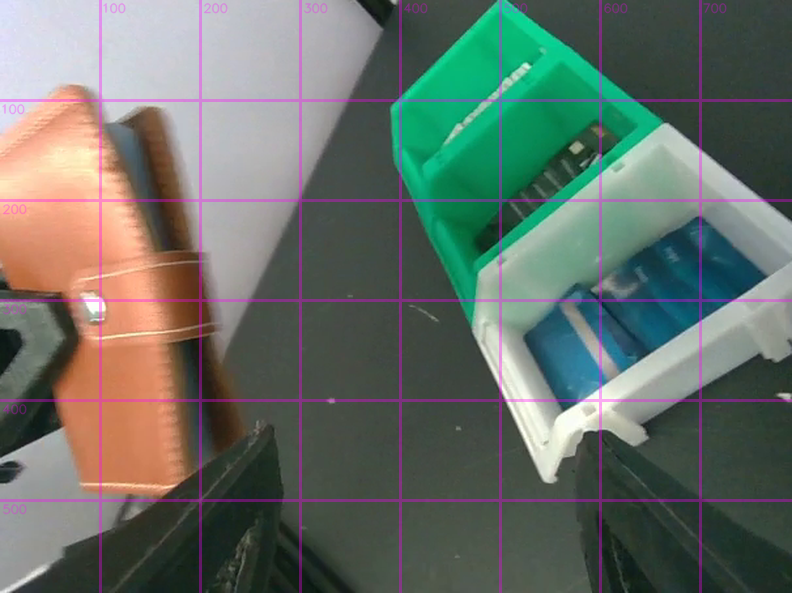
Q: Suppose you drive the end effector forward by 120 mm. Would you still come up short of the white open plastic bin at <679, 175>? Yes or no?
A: yes
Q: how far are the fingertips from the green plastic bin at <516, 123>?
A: The distance separating the green plastic bin at <516, 123> from the fingertips is 347 mm.
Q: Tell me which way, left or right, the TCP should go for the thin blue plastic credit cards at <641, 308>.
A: Relative to the end effector, the thin blue plastic credit cards at <641, 308> falls on the right.
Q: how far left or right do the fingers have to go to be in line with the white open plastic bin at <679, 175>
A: Relative to the jaws, the side-to-side position of the white open plastic bin at <679, 175> is 150 mm to the right.
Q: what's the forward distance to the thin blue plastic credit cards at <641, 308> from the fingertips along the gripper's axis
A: In the gripper's forward direction, the gap from the tips to the thin blue plastic credit cards at <641, 308> measures 214 mm.
